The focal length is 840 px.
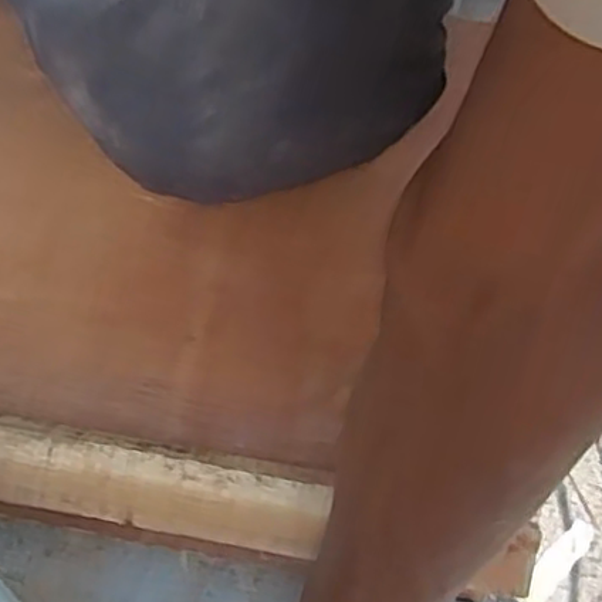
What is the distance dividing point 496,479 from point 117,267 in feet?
0.840

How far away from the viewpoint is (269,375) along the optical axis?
45.9 centimetres

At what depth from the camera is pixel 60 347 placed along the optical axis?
44.7 centimetres

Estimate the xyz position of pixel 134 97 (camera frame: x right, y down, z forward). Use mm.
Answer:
(-47, -56, 237)

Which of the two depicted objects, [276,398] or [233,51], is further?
[276,398]

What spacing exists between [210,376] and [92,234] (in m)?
0.100

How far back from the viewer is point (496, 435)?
0.257m

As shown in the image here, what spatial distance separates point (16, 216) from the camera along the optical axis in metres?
0.447

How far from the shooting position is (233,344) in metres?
0.456

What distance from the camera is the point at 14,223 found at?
44.7 cm

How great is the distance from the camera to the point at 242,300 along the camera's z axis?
1.491 feet

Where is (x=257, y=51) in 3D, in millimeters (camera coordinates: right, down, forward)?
(-12, -65, 226)

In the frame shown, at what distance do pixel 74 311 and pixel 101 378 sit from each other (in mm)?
39

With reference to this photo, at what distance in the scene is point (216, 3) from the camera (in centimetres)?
22.0

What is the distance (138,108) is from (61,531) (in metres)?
0.301

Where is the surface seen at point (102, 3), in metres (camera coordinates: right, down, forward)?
(-0.051, -0.076, 0.220)

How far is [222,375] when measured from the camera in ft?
1.500

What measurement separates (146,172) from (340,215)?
19.2 cm

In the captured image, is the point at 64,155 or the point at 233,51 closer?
the point at 233,51

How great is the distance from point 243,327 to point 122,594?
0.534ft
